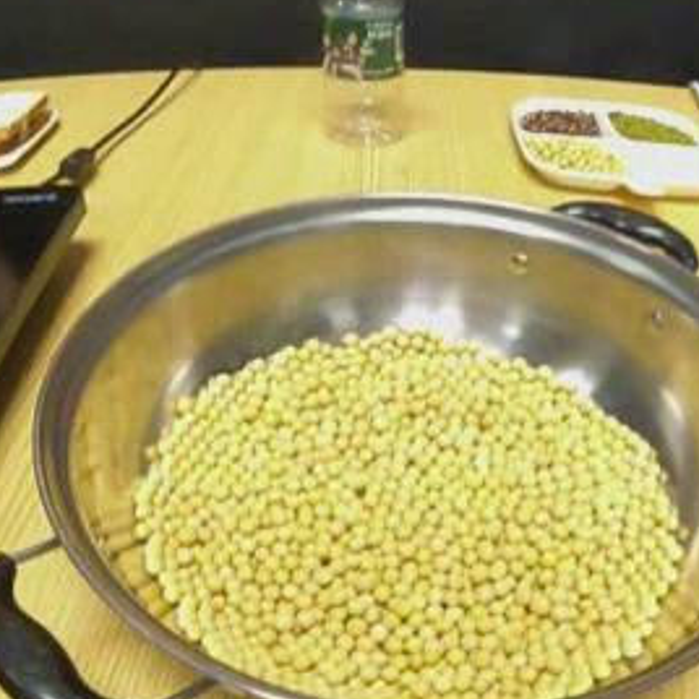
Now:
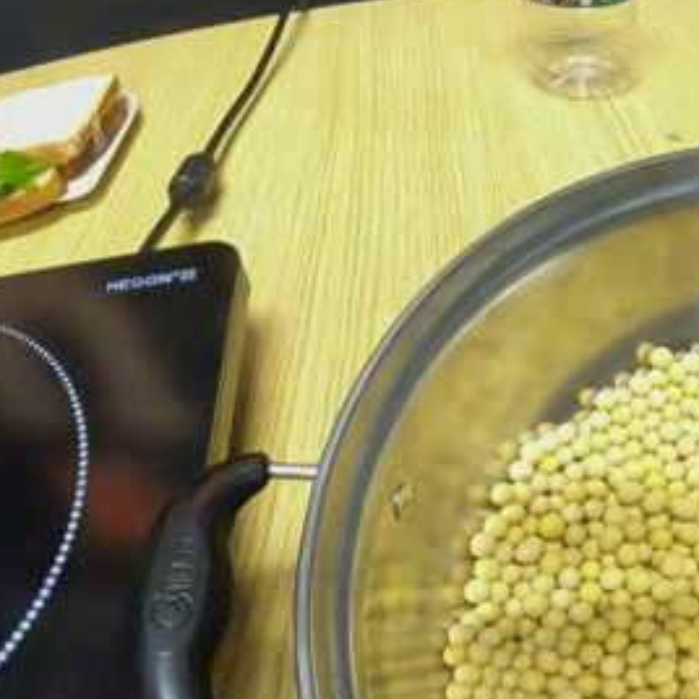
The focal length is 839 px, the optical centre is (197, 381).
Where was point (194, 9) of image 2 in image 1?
[114, 58]
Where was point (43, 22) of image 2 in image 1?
[0, 51]
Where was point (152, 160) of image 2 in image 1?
[57, 150]
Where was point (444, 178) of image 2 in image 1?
[234, 181]
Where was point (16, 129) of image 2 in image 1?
out of view
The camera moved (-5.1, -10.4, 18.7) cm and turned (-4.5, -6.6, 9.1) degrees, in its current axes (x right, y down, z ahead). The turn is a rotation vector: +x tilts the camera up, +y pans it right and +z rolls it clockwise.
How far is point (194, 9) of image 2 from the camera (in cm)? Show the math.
In image 1: (114, 58)
Lens distortion: too large to triangulate
Depth by eye ≈ 64.8 cm
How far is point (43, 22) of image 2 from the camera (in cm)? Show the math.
In image 1: (0, 51)
Lens distortion: too large to triangulate
Depth by eye ≈ 68.1 cm
